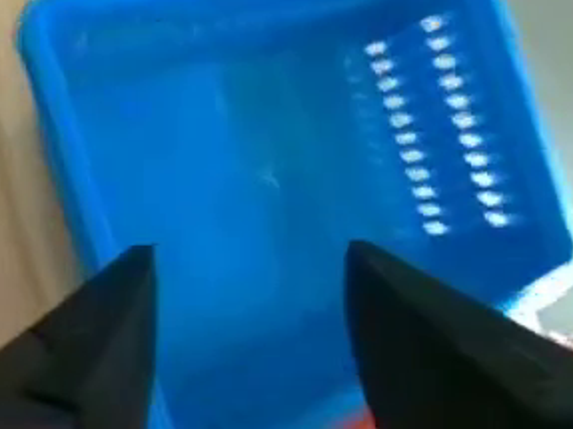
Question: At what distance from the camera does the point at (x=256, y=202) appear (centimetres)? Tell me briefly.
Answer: Looks like 26.0 cm.

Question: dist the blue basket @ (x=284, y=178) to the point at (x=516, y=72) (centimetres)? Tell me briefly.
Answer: Around 9.5 cm, point to point.

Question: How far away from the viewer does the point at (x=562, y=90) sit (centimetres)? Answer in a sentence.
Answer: The camera is 175.8 cm from the point at (x=562, y=90).

